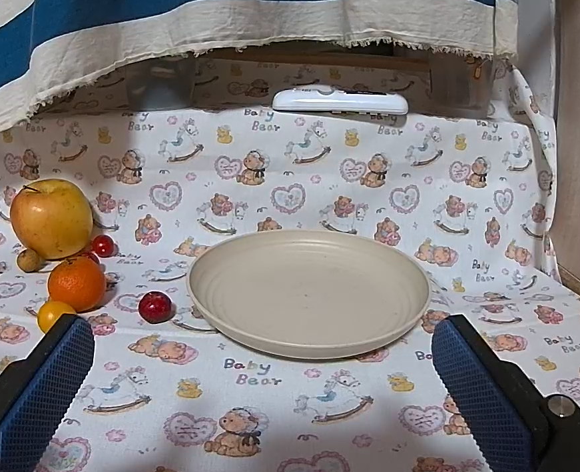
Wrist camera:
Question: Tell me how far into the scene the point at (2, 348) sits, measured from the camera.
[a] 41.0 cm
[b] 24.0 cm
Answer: b

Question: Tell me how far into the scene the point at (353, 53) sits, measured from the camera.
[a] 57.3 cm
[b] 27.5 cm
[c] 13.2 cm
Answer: a

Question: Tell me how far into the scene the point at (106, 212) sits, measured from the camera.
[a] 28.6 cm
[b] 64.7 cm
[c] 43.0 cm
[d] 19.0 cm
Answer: c

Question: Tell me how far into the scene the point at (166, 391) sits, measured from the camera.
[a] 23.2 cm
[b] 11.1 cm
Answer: a

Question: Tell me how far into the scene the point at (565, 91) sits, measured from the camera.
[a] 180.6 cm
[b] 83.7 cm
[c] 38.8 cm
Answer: c

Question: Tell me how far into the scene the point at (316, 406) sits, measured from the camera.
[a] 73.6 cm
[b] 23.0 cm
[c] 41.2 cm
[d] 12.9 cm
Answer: b

